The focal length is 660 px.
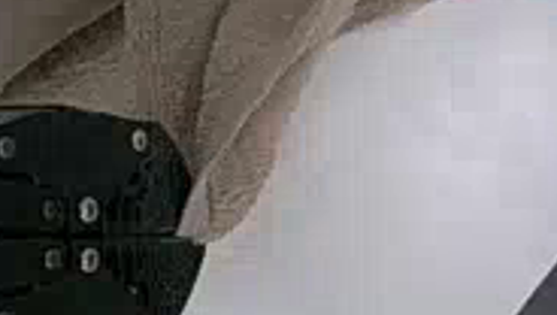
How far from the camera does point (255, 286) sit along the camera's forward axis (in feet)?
1.142

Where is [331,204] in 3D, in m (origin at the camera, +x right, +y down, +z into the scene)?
(0.030, 0.026, 0.367)

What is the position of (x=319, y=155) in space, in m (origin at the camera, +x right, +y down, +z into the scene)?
(0.023, -0.001, 0.360)

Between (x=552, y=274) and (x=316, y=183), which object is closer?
(x=316, y=183)

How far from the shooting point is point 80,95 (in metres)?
0.302

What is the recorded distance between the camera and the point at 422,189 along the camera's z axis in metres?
0.396

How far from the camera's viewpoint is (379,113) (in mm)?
376

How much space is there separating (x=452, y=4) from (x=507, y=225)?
0.508 feet

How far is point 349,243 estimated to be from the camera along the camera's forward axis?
37.4 centimetres

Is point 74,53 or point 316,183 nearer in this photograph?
point 74,53

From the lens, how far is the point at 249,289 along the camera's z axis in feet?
1.140

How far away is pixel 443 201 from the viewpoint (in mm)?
407

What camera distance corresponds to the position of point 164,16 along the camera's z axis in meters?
0.288

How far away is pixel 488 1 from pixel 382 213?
15.1cm

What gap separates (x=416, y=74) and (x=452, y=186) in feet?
0.250

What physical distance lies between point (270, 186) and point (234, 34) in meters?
0.092

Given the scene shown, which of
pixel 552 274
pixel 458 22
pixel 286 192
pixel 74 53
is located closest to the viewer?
pixel 74 53
